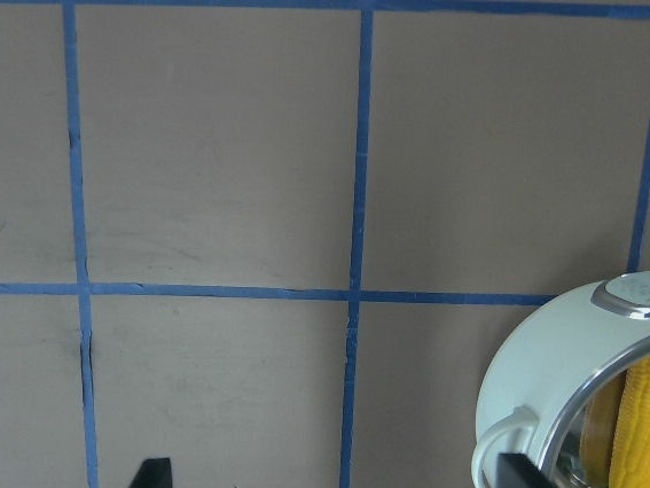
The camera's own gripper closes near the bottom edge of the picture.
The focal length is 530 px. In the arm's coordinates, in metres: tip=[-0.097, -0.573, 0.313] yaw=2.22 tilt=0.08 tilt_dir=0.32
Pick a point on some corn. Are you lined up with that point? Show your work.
Corn: pixel (631, 475)
Spot straight below the gripper: (311, 279)
Offset right in the image ≈ 0.246 m
Offset up in the image ≈ -0.142 m
Image right, in the arm's axes = (cos(yaw), sin(yaw)) = (cos(2.22), sin(2.22)) = (-0.605, 0.797)
Image up, in the arm's axes = (-sin(yaw), cos(yaw)) = (-0.797, -0.605)
Move = offset right × image right + offset up × image up = 0.246 × (-0.605, 0.797) + (-0.142) × (-0.797, -0.605) = (-0.036, 0.282) m
Target = tip + move = (-0.097, -0.573) + (-0.036, 0.282) = (-0.133, -0.291) m
Length of the move = √((-0.036)² + 0.282²) = 0.284 m
Lined up (within 0.02 m)? 0.284 ≥ 0.02, so no
